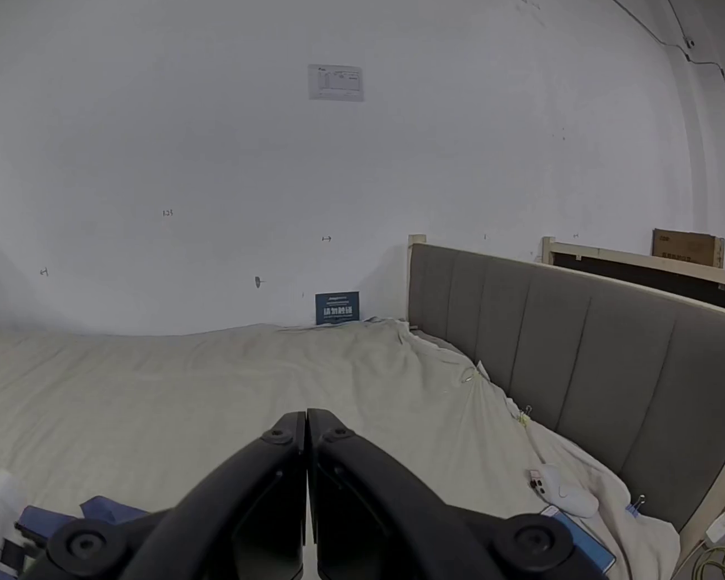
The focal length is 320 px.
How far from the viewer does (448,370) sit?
2.534 feet

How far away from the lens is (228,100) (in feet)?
3.229

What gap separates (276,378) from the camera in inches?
29.73

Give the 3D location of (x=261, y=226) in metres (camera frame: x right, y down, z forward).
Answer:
(-0.376, -0.237, 1.125)

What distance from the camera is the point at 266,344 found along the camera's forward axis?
0.980m

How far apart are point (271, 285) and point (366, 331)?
408mm

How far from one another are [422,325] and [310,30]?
1.262 metres

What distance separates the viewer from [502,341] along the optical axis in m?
0.677

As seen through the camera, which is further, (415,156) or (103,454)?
(415,156)

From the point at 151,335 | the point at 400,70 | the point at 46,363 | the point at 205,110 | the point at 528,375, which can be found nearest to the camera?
the point at 528,375

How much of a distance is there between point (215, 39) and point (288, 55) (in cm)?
31.5

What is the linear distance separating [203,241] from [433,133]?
105.6 centimetres

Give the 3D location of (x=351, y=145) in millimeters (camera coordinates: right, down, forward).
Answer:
(-29, -568, 1161)

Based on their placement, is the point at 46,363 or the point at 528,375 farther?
the point at 46,363

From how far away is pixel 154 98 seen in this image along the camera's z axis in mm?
887

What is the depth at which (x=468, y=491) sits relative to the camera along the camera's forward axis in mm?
412

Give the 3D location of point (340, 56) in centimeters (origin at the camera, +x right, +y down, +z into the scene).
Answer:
(-5.6, -95.8, 106.7)

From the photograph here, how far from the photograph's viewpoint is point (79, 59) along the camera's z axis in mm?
710

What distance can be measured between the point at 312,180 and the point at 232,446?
3.161 feet

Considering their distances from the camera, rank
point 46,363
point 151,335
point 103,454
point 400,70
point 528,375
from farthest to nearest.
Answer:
point 400,70
point 151,335
point 46,363
point 528,375
point 103,454

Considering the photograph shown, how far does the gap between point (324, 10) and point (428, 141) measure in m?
0.742

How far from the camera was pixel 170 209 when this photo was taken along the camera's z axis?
1.007 metres
